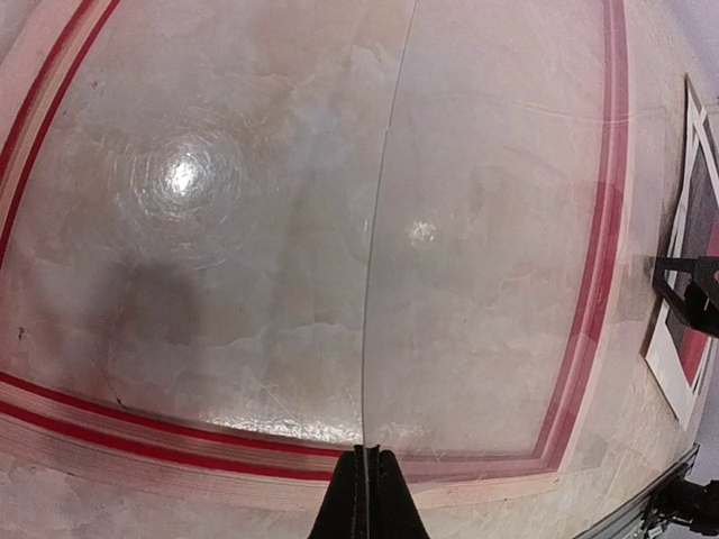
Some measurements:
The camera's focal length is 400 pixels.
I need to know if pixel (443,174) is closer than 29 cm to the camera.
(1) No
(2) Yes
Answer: (2)
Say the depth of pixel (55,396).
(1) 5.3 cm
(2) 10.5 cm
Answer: (2)
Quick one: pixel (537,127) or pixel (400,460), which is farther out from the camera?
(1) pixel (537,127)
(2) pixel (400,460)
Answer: (1)
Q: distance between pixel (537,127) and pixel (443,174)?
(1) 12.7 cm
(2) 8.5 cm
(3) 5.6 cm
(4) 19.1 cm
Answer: (2)
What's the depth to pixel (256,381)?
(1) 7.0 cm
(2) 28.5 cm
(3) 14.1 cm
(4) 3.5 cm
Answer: (3)
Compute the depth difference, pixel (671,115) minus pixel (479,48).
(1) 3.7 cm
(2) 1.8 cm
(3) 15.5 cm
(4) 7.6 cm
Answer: (3)
